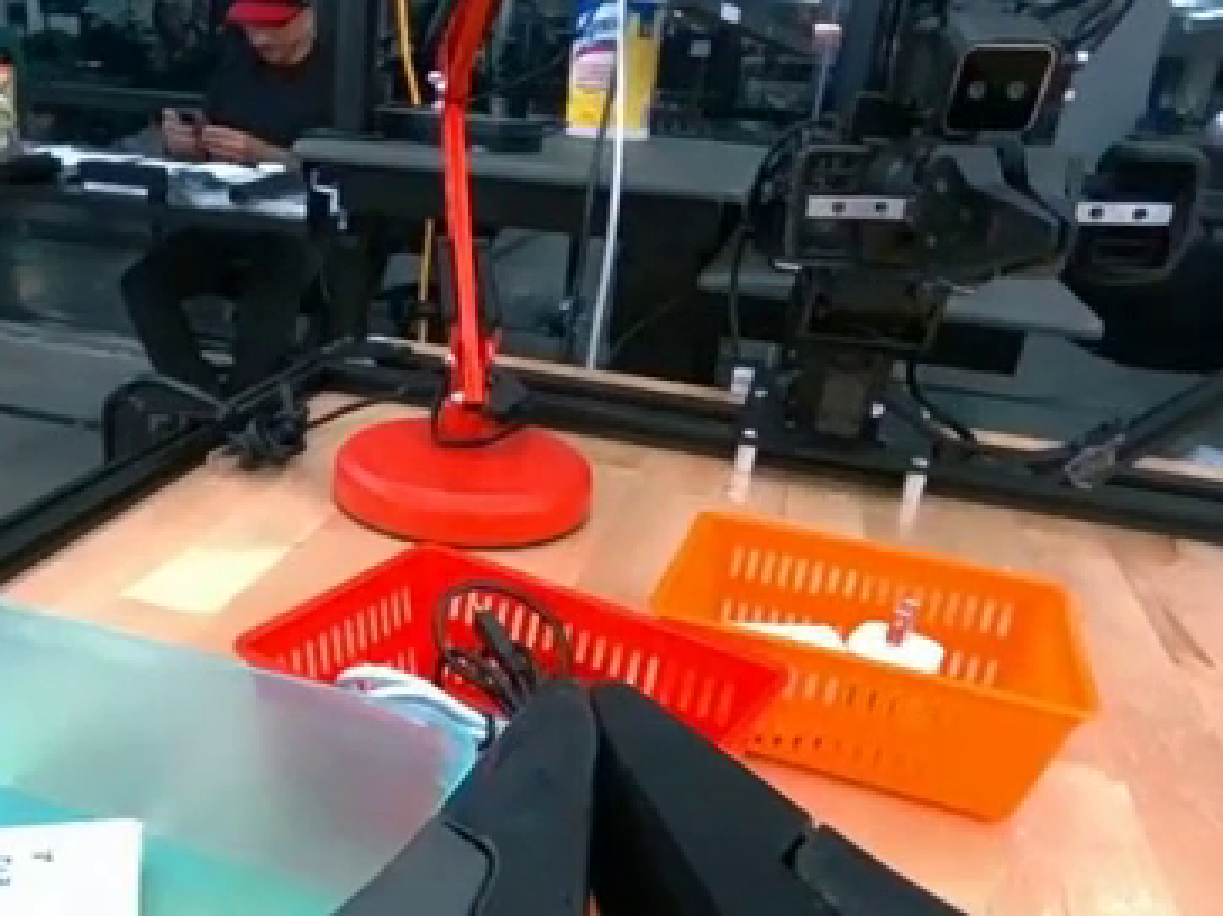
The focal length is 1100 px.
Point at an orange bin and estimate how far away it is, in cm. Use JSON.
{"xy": [951, 739], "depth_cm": 37.4}
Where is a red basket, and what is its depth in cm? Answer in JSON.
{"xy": [358, 624], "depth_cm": 40.6}
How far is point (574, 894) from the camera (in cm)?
6.3
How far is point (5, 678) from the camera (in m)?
0.355
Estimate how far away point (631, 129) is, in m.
1.321
